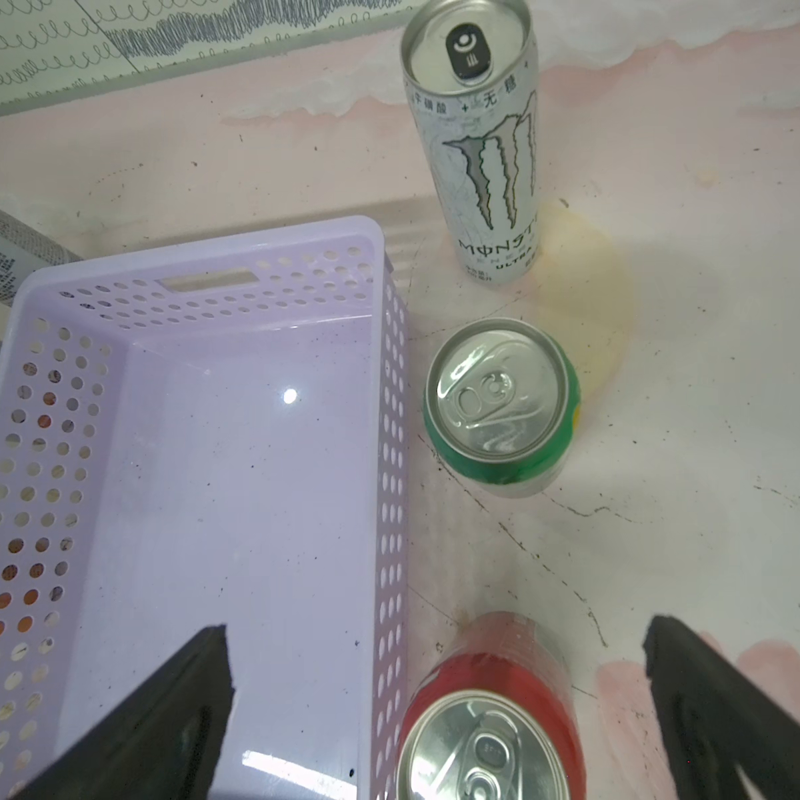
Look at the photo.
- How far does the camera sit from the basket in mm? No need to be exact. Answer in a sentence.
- In camera coordinates, the basket has a depth of 322 mm.
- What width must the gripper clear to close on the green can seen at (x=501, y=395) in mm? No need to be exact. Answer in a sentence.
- A grasp on the green can seen at (x=501, y=395) requires a jaw opening of about 60 mm.
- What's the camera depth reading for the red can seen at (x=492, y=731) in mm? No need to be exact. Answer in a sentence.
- The red can seen at (x=492, y=731) appears at a camera distance of 144 mm.
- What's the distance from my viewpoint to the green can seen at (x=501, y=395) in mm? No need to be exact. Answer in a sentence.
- The range from the camera to the green can seen at (x=501, y=395) is 173 mm.
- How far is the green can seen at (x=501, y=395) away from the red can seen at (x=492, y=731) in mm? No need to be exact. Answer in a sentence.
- The 3D distance between the green can seen at (x=501, y=395) and the red can seen at (x=492, y=731) comes to 105 mm.
